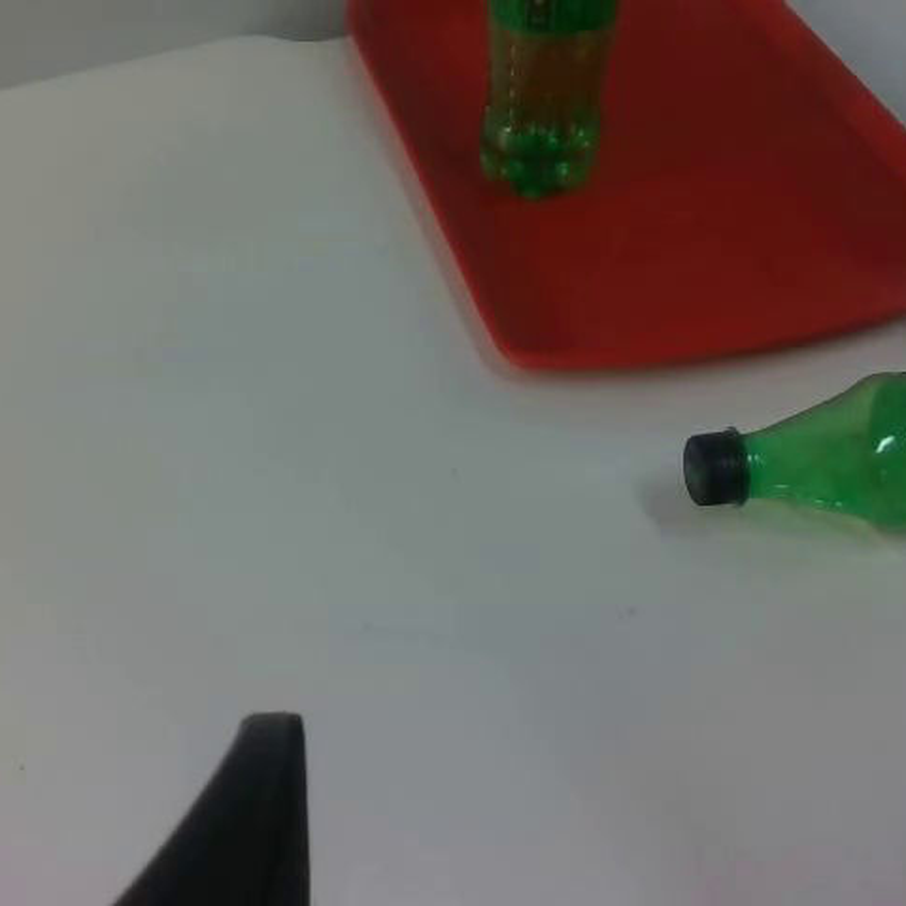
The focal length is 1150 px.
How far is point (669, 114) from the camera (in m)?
0.66
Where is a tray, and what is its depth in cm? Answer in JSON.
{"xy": [754, 212], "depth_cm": 60.3}
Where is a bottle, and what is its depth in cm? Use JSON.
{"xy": [548, 51], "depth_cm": 55.3}
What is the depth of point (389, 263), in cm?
59.8
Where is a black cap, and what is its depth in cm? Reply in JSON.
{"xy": [716, 457], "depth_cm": 45.5}
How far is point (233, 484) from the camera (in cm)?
51.0
